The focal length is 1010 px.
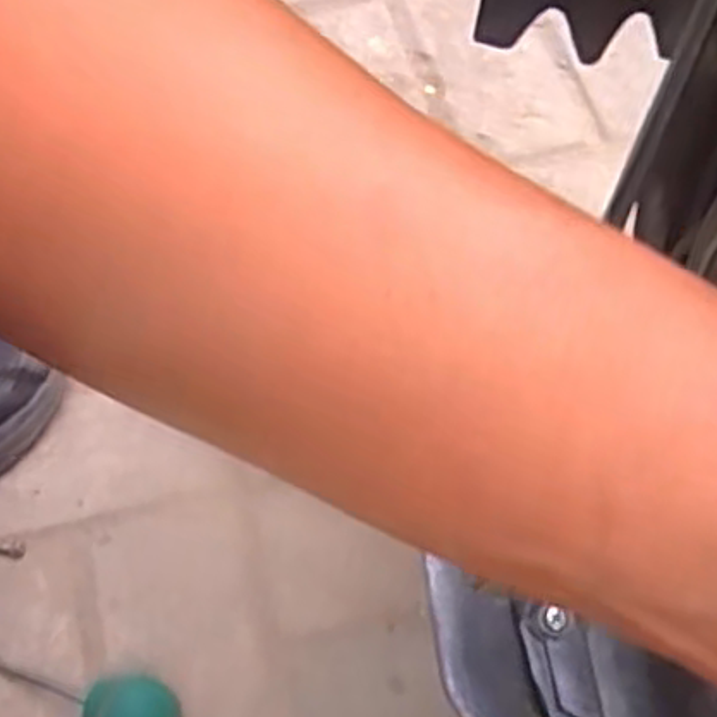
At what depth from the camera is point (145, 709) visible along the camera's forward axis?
1.636ft

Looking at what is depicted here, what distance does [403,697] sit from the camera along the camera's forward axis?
21.08 inches

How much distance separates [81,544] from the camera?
0.579m

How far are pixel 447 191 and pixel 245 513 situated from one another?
1.459 feet

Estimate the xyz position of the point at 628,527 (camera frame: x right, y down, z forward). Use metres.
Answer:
(0.038, 0.024, 0.142)

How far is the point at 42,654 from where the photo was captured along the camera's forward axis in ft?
1.798

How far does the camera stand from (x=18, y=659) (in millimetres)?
545

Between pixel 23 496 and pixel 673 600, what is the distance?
0.530 m

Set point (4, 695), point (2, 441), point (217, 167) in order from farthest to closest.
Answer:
point (2, 441), point (4, 695), point (217, 167)

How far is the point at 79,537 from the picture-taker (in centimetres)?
58.0

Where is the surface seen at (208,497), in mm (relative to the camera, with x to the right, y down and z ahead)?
(-89, 83, 587)

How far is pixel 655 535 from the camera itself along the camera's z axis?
0.458ft

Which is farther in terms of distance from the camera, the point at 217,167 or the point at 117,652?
the point at 117,652

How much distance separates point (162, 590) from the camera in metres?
0.569

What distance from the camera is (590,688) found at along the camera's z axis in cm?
29.1

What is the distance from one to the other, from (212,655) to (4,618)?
122mm

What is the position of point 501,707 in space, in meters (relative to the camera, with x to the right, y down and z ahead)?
(0.044, 0.107, 0.301)

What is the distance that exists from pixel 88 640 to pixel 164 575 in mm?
56

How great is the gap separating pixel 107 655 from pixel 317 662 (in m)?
0.120

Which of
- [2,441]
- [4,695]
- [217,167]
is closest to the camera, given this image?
[217,167]

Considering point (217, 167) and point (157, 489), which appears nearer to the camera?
point (217, 167)

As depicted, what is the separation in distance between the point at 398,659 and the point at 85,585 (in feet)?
0.611
